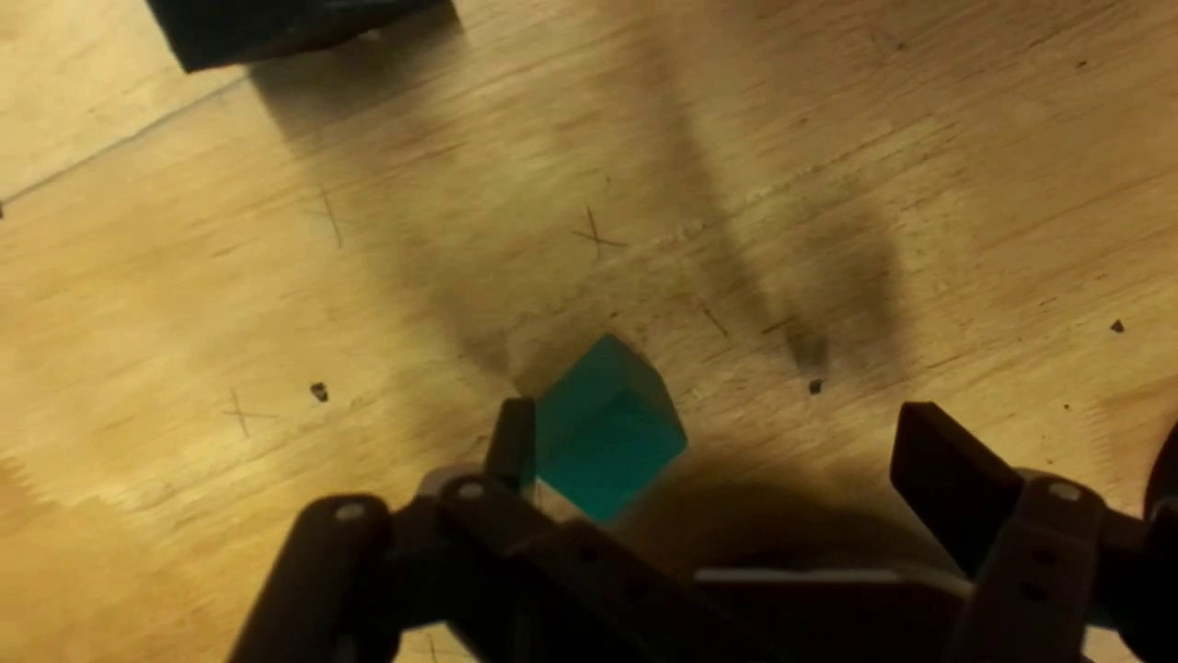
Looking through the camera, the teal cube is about 16.2 cm away.
